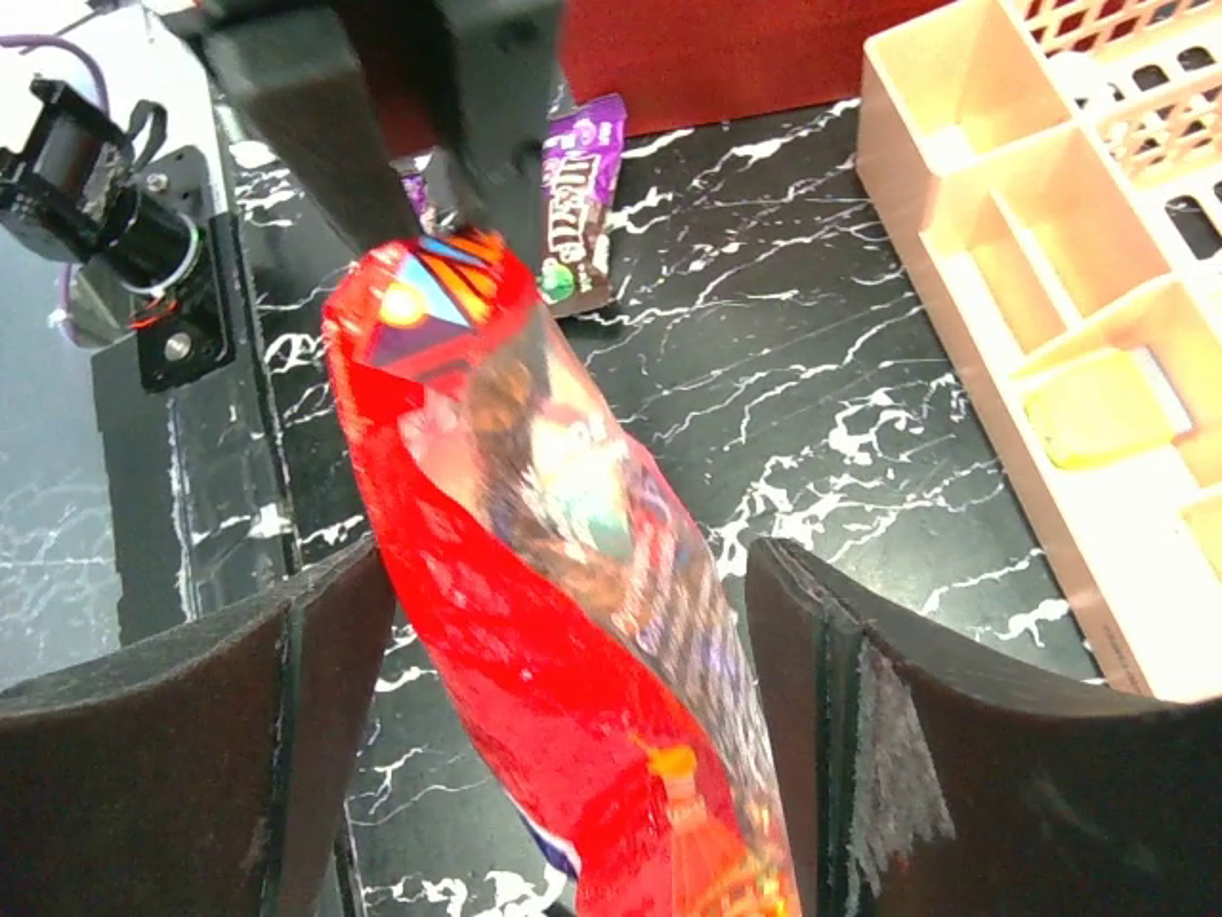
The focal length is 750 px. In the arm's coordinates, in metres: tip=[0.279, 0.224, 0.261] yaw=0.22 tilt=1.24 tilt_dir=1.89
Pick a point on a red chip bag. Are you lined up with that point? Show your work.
Red chip bag: at (554, 574)
Where the gripper would land if it went straight down: (571, 550)
Gap right in the picture ≈ 0.000 m
Gap up in the picture ≈ -0.007 m
Picture right, in the arm's axes = (cos(yaw), sin(yaw)) = (cos(0.22), sin(0.22)) = (0.976, 0.218)
Picture up, in the arm's axes = (-sin(yaw), cos(yaw)) = (-0.218, 0.976)
Move = gap right × picture right + gap up × picture up = 0.000 × (0.976, 0.218) + (-0.007) × (-0.218, 0.976) = (0.002, -0.007) m
Target = tip + move = (0.279, 0.224) + (0.002, -0.007) = (0.281, 0.217) m
Distance to move = √(0.002² + (-0.007)²) = 0.007 m
Lined up (within 0.02 m)? 0.007 < 0.02, so yes
